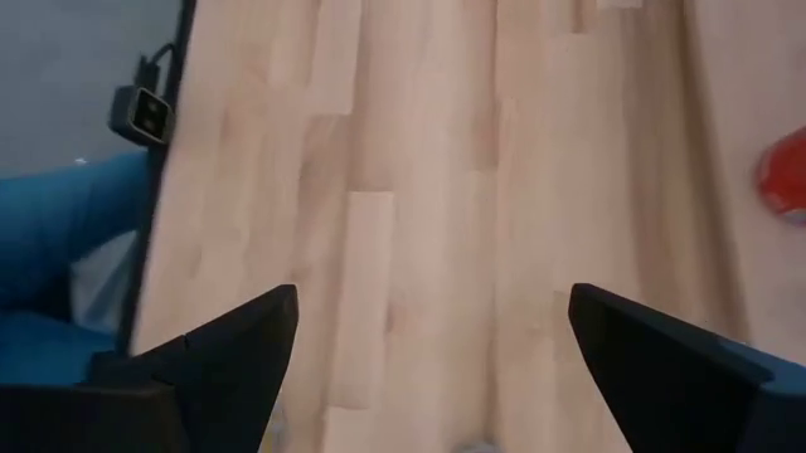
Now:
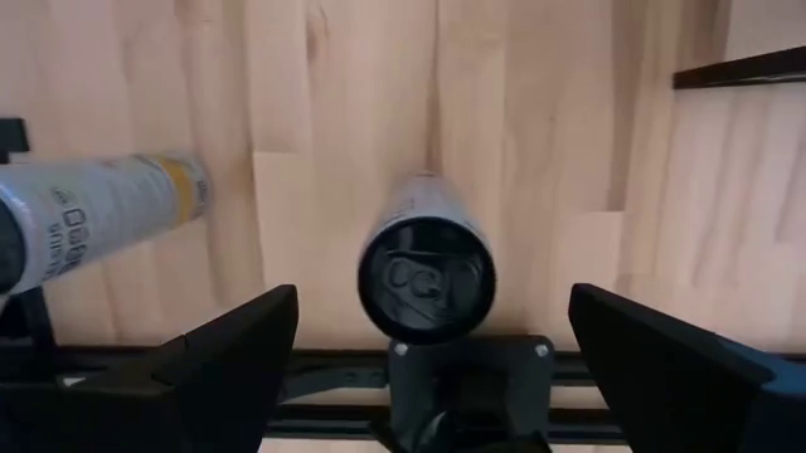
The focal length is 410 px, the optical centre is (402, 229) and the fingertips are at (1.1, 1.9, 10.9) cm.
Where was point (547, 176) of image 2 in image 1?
out of view
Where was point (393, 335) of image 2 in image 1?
out of view
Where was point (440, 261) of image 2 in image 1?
out of view
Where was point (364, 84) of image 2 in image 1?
[431, 359]
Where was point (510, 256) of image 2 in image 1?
out of view
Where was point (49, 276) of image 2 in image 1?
out of view
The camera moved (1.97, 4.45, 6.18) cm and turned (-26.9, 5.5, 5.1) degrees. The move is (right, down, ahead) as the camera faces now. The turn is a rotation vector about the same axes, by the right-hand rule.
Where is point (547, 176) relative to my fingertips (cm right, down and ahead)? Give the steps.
Same point in image 1: out of view, so can't triangulate
Estimated depth ≈ 30.2 cm
Right of the camera = (x - centre x) · depth / focal length = (547 - 402) · 30.2 / 410 = 10.7 cm
Down from the camera = (y - centre y) · depth / focal length = (176 - 229) · 30.2 / 410 = -3.9 cm
Offset = (right, down, depth) - fingertips = (10.7, -3.9, 30.2) - (1.1, 1.9, 10.9) = (9.6, -5.8, 19.3) cm
Is that point where the fingertips would close? no
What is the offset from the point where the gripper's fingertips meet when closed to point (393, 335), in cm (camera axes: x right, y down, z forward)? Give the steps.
Same point in image 1: out of view, so can't triangulate
Estimated depth ≈ 16.3 cm
Right of the camera = (x - centre x) · depth / focal length = (393 - 402) · 16.3 / 410 = -0.4 cm
Down from the camera = (y - centre y) · depth / focal length = (335 - 229) · 16.3 / 410 = 4.2 cm
Offset = (right, down, depth) - fingertips = (-0.4, 4.2, 16.3) - (1.1, 1.9, 10.9) = (-1.5, 2.3, 5.4) cm
Is that point where the fingertips would close? no
